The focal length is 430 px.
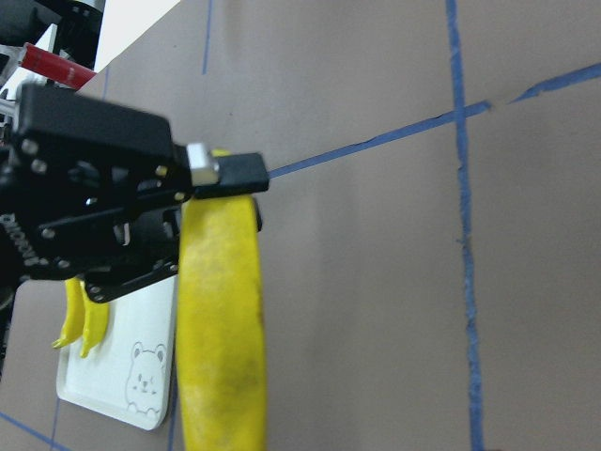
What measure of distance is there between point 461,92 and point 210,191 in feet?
0.851

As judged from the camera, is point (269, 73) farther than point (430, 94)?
Yes

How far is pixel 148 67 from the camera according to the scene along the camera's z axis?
82.7 centimetres

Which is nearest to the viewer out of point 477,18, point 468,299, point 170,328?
point 468,299

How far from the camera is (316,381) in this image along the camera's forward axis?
1.366ft

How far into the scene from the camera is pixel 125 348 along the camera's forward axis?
680mm

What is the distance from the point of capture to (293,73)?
52.8 cm

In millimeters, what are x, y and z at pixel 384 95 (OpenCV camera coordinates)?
(81, -126, 426)

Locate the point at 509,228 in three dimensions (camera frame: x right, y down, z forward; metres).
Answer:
(0.154, 0.004, 0.322)

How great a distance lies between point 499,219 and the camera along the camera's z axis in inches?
12.94

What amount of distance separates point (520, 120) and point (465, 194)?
2.69 inches

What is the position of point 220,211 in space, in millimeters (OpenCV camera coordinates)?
(-40, -6, 213)

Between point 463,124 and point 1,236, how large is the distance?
33.1 centimetres

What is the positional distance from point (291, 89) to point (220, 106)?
0.483 ft

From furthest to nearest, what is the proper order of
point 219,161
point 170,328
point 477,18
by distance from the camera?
point 170,328 > point 477,18 > point 219,161

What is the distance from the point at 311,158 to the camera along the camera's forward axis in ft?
1.573

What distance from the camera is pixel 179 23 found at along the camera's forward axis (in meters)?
0.770

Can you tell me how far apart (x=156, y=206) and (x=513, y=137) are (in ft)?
0.884

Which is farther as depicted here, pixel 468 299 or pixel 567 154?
pixel 468 299

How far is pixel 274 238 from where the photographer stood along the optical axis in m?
0.495

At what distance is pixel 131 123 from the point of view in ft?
0.602

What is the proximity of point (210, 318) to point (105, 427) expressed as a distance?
61.1 centimetres

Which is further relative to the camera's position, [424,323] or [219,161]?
[424,323]
